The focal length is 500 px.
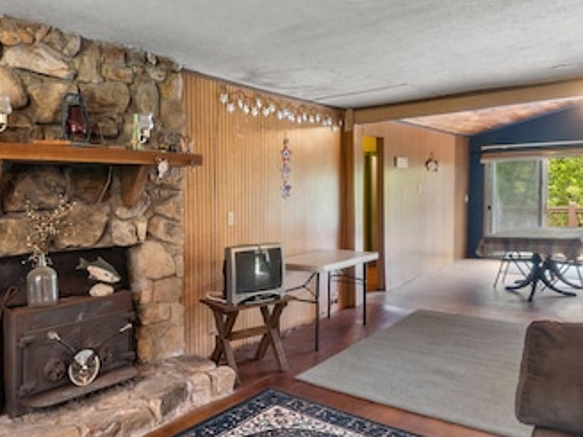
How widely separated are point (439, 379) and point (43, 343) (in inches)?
107

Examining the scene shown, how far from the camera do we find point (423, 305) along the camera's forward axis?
623cm

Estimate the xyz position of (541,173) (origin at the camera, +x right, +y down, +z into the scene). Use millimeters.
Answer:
(4634, -864, 10424)

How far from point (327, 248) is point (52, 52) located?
3643mm

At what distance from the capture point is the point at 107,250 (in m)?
3.16

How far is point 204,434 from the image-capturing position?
2.78m

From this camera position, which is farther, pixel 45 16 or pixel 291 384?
pixel 291 384

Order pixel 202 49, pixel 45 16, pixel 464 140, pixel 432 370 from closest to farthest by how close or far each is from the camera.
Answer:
pixel 45 16 < pixel 202 49 < pixel 432 370 < pixel 464 140

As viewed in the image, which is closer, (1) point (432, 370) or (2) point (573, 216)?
(1) point (432, 370)

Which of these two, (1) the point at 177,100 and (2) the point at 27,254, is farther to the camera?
(1) the point at 177,100

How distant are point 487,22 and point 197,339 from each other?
293 centimetres

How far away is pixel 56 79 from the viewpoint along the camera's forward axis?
9.01 ft

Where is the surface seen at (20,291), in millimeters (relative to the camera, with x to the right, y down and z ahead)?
(-1542, 417, 2673)

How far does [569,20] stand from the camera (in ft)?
10.1

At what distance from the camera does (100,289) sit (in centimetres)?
291

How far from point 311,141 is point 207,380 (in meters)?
2.90

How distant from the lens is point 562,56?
12.7 feet

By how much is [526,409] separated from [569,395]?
162 mm

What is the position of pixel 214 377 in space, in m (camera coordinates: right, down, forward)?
(-0.52, 1.03, 3.26)

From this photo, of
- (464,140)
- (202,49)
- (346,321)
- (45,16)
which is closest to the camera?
(45,16)

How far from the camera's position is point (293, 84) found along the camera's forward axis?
4440 millimetres

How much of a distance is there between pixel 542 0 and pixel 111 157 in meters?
2.38

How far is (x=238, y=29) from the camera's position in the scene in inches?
116
